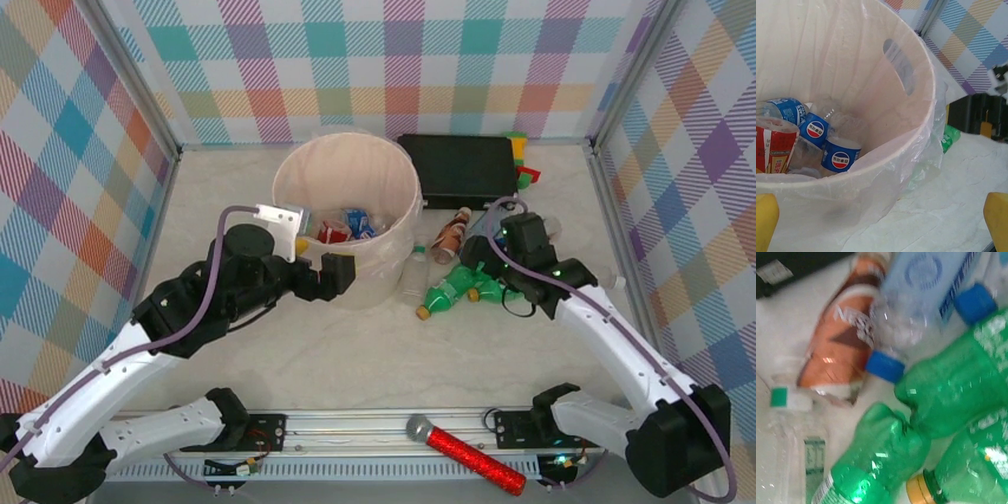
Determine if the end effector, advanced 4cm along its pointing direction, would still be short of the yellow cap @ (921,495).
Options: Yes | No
Yes
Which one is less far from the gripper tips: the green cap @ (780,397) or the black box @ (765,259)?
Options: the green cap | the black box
the green cap
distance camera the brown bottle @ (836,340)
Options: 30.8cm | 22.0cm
22.0cm
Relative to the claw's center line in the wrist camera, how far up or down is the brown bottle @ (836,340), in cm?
up: 1.6cm
